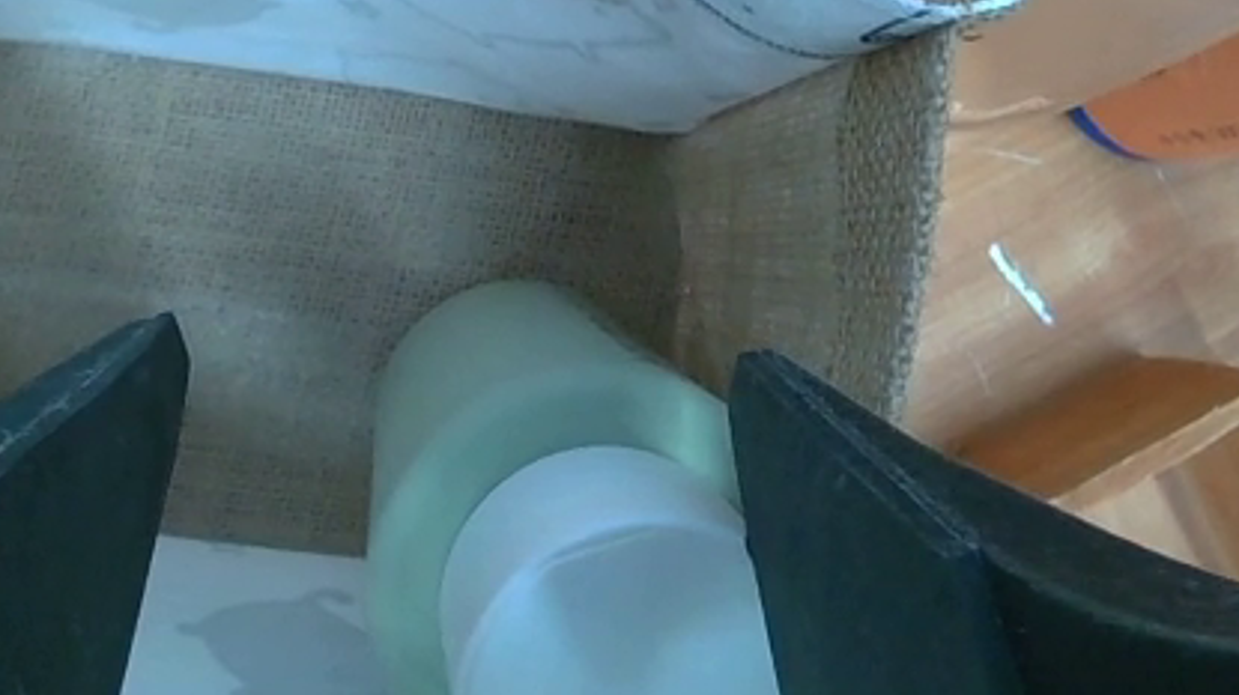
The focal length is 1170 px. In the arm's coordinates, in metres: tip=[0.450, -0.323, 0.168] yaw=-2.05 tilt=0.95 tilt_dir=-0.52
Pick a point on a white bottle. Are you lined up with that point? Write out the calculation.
White bottle: pixel (565, 601)
Where the gripper would land if it went straight down: (437, 339)
Offset right in the picture ~ 0.012 m
Offset up in the picture ~ -0.025 m
Picture right, in the arm's axes = (cos(yaw), sin(yaw)) = (cos(-2.05), sin(-2.05)) = (-0.461, -0.887)
Picture up, in the arm's axes = (-sin(yaw), cos(yaw)) = (0.887, -0.461)
Move = offset right * picture right + offset up * picture up = 0.012 * (-0.461, -0.887) + (-0.025) * (0.887, -0.461) = (-0.028, 0.001) m
New position = tip + move = (0.450, -0.323) + (-0.028, 0.001) = (0.422, -0.322) m
Distance to move = sqrt((-0.028)**2 + 0.001**2) = 0.028 m
Lined up (within 0.02 m)? 0.028 >= 0.02, so no
